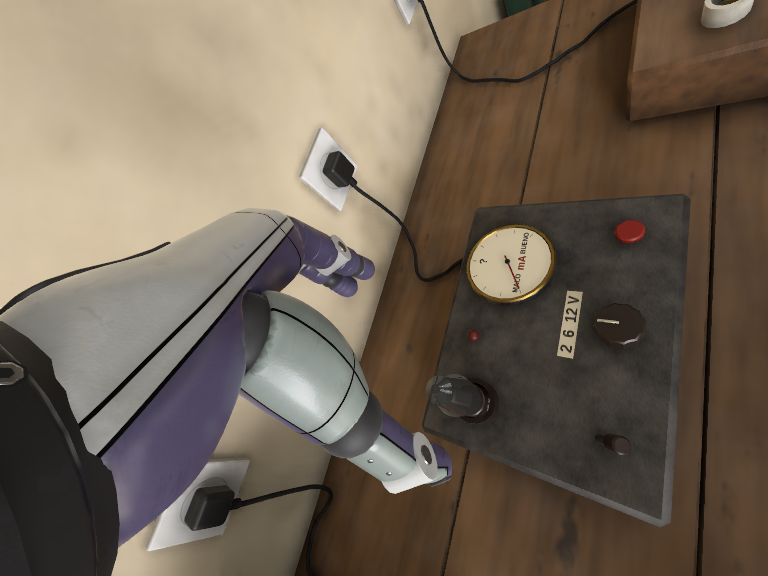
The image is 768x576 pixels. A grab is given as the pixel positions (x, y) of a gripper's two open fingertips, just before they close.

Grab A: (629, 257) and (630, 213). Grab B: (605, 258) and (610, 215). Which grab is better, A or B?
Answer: A

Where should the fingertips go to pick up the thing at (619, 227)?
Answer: [[602, 236], [658, 234]]

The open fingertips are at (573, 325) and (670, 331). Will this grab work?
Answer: Yes

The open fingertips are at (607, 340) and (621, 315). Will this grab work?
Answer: No

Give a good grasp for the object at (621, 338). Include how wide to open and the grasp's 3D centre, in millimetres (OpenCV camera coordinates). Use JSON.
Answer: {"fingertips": [[581, 325], [659, 332]], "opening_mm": 58, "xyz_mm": [217, 38, 300]}

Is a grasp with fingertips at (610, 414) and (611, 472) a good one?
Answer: Yes

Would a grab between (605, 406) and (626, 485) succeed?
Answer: Yes

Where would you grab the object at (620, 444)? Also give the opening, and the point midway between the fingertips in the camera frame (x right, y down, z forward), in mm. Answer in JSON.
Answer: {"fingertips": [[609, 420], [625, 469]], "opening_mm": 37, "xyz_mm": [194, 130, 269]}

